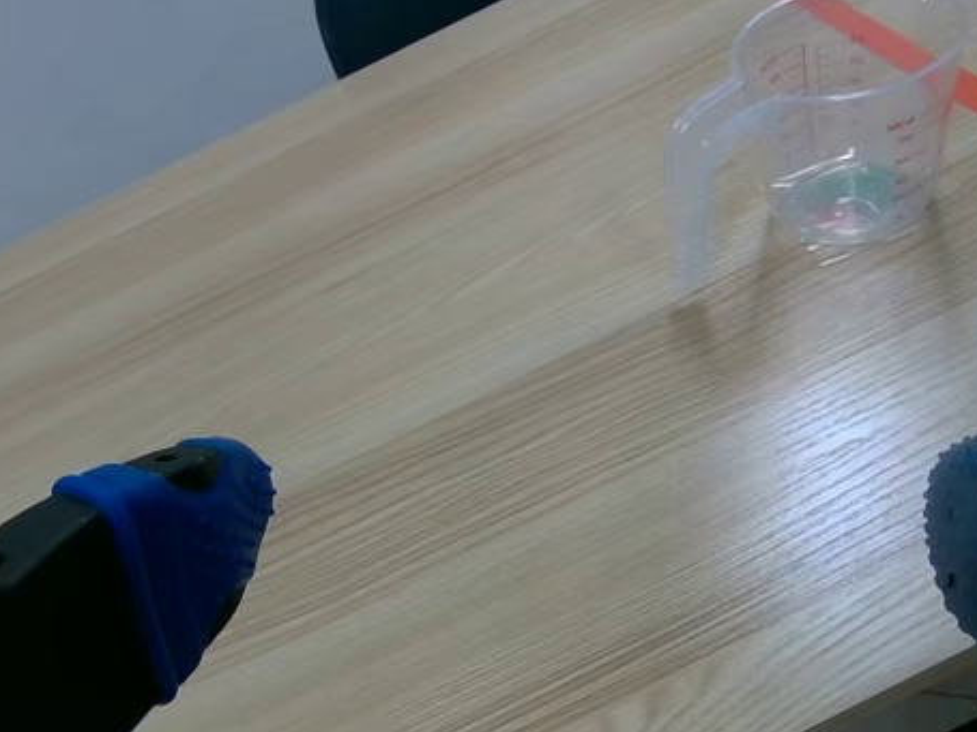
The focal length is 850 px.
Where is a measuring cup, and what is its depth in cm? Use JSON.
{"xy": [842, 71], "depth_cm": 38.7}
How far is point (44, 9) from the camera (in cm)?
72.3
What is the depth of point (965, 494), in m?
0.10
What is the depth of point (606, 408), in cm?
37.3
